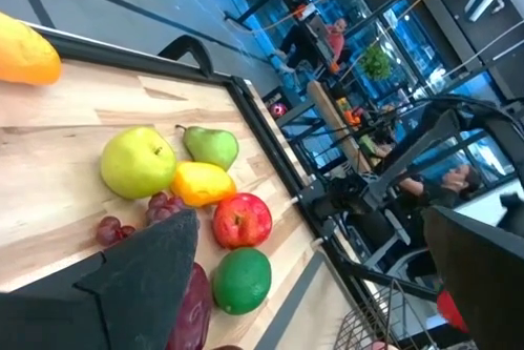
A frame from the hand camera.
Operator: In a 180-degree rotated copy of this photo, is the gripper to the right of the green pear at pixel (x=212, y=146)?
Robot: no
Operator: If this photo were converted to a disparity image with closer points shown lighter, which would be darker, the green apple or the green pear?
Robot: the green pear
Operator: To push the green apple toward the gripper, which side of it should your hand go on, left or right, as seen from the camera?
Robot: left
Operator: If this photo is mirrored horizontally, which side of the red fruit at pixel (x=243, y=219) will the green apple be on, right or left?
Robot: right
Operator: If the camera's view of one object were obstructed by the other after lining them up, which would be doing the obstructing, the green pear or the green apple?
Robot: the green apple
